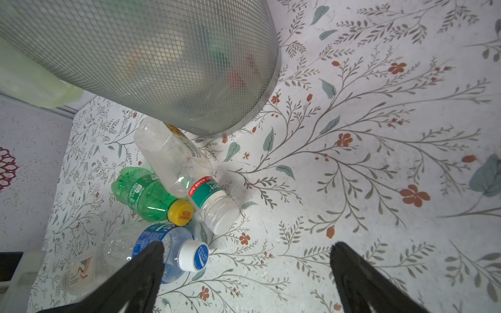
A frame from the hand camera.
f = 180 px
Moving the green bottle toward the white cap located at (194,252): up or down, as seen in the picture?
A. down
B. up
A
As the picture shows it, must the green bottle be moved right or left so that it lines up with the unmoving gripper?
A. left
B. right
B
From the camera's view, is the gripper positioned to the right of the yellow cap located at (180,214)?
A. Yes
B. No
A
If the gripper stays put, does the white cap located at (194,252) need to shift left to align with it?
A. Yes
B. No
B
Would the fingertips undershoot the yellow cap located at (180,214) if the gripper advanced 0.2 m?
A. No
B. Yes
A
